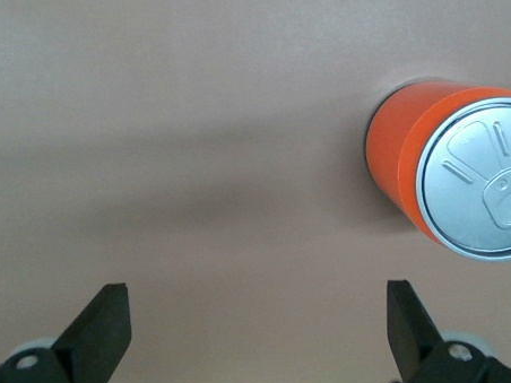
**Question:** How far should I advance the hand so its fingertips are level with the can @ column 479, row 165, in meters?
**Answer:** 0.261 metres

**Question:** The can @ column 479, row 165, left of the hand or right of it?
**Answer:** Right

